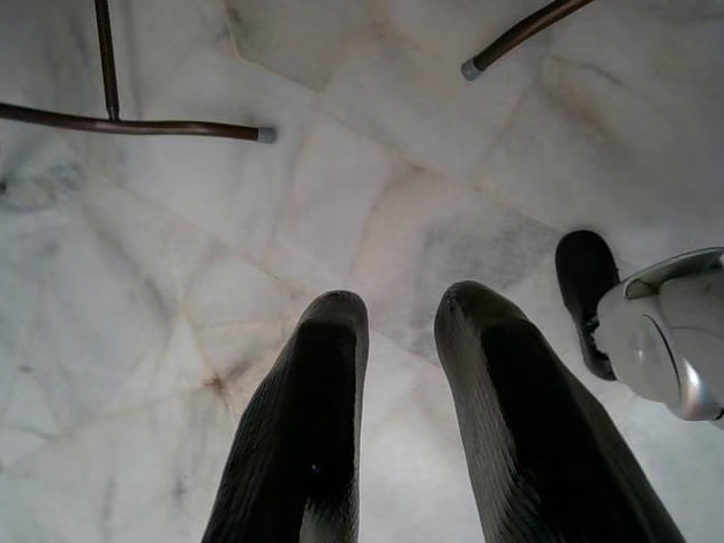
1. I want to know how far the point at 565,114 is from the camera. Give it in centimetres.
63.1 cm from the camera.
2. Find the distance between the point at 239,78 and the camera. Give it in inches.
The depth is 31.6 in.
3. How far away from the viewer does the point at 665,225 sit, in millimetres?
Its depth is about 601 mm.
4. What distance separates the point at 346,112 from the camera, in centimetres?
Roughly 72.8 cm from the viewpoint.
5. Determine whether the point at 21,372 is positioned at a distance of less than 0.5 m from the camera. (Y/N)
N.
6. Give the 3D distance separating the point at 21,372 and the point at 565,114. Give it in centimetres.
Best guess: 112.4 cm.
